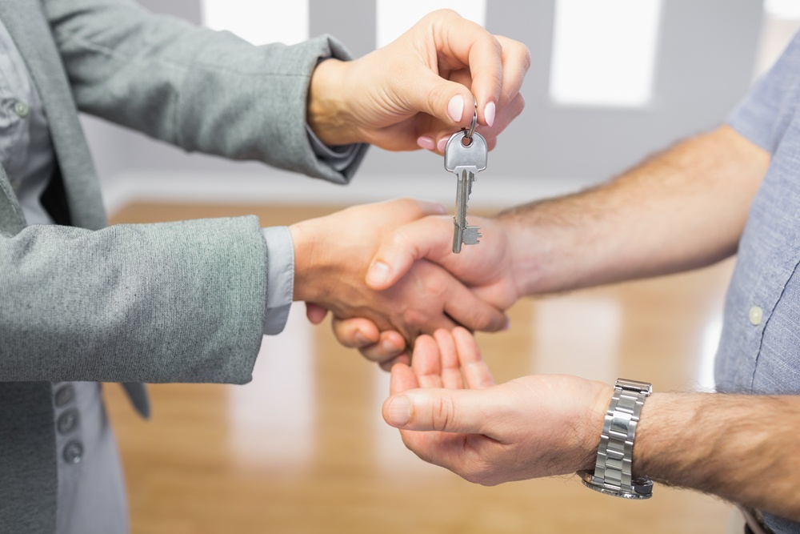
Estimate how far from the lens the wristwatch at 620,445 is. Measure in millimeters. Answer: The wristwatch at 620,445 sits about 628 mm away.
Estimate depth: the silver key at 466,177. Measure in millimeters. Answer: Estimated at 665 mm.
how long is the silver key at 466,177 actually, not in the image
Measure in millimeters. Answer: That's around 69 mm.
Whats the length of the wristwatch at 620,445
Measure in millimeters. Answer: around 63 mm
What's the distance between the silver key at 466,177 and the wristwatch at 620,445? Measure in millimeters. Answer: About 173 mm apart.
